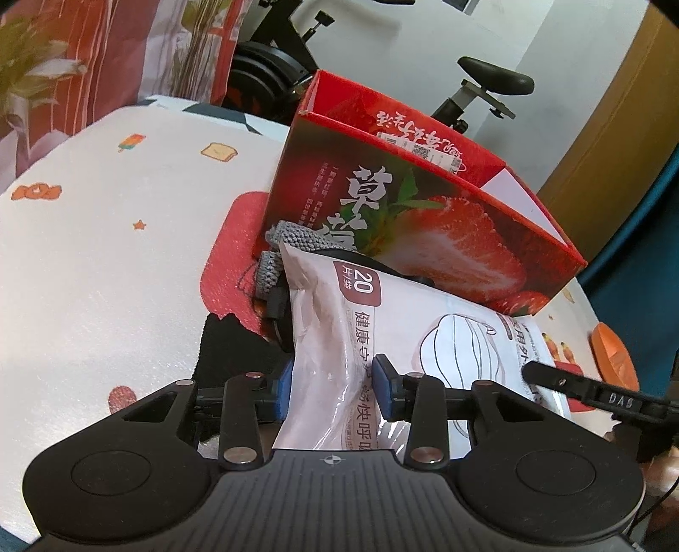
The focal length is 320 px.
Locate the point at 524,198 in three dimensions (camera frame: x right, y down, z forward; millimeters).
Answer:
(251, -115, 353)

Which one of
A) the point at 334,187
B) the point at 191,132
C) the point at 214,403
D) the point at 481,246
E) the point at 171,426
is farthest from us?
the point at 191,132

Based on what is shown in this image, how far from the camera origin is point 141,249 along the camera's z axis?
215 mm

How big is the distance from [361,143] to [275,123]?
37.6 centimetres

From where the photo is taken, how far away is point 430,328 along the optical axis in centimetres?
17.7

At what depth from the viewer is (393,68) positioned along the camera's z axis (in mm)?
952

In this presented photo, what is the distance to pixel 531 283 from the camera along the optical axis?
26.8 cm

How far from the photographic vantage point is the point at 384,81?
99.1 cm

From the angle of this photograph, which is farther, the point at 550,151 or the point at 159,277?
the point at 550,151

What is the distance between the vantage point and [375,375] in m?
0.134

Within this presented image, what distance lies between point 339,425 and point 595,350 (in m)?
0.527

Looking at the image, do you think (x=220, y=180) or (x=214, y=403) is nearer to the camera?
(x=214, y=403)

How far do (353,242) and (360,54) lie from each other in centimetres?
105.9

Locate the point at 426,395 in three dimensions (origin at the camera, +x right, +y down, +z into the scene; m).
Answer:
(0.028, 0.033, 0.089)

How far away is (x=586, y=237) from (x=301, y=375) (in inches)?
38.27

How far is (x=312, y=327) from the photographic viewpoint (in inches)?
5.76

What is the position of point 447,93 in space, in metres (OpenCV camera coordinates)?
(0.436, -0.739, 1.000)

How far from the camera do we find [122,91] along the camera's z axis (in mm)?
328

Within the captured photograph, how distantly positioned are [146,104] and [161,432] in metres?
0.527

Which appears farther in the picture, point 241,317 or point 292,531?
point 241,317

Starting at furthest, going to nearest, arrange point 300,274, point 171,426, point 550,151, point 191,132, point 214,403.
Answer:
point 550,151 > point 191,132 > point 300,274 > point 214,403 > point 171,426

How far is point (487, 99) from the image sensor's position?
767 mm

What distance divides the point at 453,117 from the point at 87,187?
947 mm
